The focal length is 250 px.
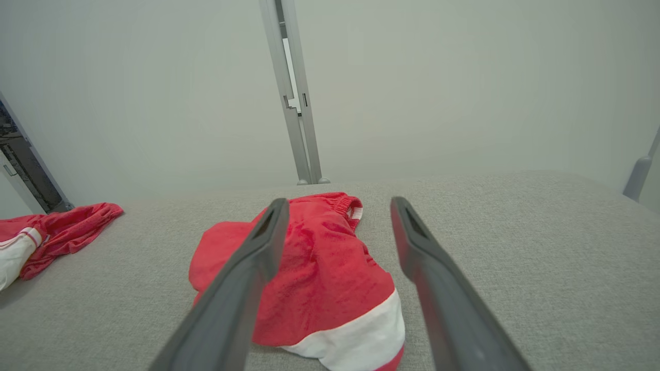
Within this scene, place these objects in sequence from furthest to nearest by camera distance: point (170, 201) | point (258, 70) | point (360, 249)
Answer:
point (258, 70) → point (170, 201) → point (360, 249)

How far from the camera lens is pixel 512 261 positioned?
0.263m

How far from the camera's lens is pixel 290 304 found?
202 mm

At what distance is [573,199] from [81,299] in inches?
25.96

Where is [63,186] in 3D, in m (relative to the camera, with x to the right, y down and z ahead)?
(-1.043, 0.005, 0.951)

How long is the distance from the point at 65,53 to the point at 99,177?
417mm

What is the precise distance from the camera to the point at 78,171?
91.0 centimetres

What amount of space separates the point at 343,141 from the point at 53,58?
918mm

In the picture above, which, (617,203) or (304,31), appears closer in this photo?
(617,203)

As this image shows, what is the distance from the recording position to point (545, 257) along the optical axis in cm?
26.2

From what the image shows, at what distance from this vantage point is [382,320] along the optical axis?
0.189m

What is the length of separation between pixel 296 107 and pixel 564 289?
0.666 m

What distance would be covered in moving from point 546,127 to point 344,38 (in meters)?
0.579

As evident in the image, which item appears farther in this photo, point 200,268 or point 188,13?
point 188,13

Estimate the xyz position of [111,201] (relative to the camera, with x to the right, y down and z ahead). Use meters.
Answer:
(-0.835, 0.064, 0.950)

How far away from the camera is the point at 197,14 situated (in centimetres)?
64.0

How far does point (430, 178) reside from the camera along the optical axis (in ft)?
1.503

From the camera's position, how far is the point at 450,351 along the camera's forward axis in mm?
56

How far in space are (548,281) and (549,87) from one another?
24.20 inches

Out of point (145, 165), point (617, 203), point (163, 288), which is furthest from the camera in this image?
point (145, 165)

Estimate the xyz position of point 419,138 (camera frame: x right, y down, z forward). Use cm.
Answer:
(25.0, -13.0, 72.0)

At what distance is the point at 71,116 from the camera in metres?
0.809

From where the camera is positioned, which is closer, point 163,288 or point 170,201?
point 163,288
